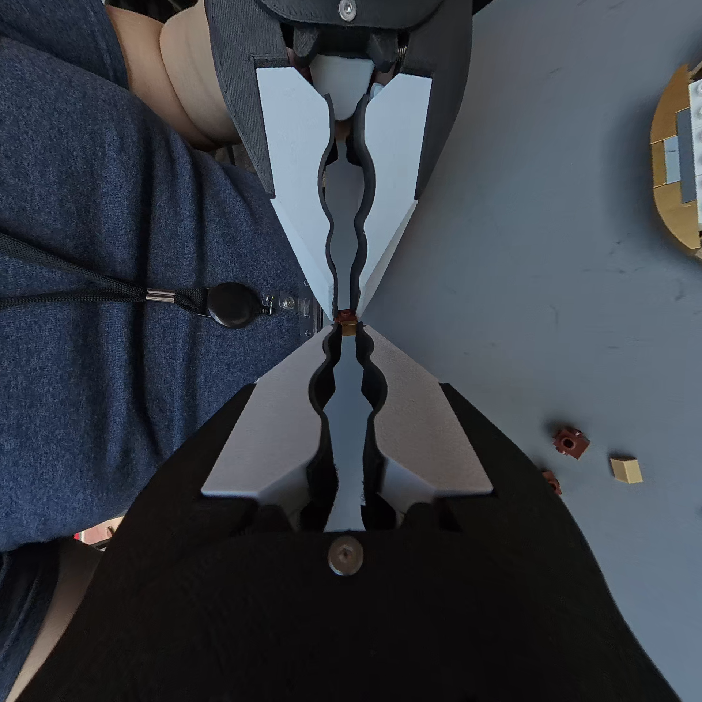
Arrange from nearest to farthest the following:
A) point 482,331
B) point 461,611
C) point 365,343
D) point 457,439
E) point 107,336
point 461,611 → point 457,439 → point 365,343 → point 482,331 → point 107,336

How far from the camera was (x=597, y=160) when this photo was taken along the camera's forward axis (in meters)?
0.13

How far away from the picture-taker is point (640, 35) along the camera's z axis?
0.12m

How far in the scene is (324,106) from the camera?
109 millimetres

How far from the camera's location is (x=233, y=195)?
0.23m

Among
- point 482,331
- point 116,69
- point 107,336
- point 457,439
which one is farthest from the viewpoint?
point 116,69

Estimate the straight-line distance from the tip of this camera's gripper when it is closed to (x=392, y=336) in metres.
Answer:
0.05

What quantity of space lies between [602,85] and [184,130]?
1.102ft

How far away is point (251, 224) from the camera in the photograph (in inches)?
8.87

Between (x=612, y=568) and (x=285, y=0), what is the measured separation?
0.23m

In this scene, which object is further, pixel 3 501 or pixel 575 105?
pixel 3 501

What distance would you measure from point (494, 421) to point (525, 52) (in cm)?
18.8

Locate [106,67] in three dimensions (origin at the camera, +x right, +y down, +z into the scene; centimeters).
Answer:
(-20.0, -23.2, 24.1)

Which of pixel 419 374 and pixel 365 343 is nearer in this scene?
pixel 419 374

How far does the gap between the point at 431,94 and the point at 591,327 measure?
0.11 meters

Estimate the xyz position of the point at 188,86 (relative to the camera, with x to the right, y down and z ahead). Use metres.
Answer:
(-0.145, -0.236, 0.263)

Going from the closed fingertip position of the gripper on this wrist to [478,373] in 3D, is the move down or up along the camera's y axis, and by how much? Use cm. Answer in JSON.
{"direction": "down", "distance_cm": 2.5}

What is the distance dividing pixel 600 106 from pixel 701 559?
0.594 ft

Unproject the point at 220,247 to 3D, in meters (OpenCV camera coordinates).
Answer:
(-0.093, -0.074, 0.210)

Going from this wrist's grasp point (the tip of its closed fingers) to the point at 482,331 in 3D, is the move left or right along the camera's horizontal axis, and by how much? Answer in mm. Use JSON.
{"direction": "right", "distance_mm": 71}

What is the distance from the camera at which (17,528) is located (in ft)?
0.59

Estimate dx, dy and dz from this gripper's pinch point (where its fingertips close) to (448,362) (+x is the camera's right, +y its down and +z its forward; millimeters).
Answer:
(57, 20, 14)

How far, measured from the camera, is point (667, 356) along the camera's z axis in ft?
0.36

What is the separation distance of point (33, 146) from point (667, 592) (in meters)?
0.36

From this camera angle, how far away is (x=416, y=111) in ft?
0.37

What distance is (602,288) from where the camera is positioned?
12.4cm

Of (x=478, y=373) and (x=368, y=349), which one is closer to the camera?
(x=368, y=349)
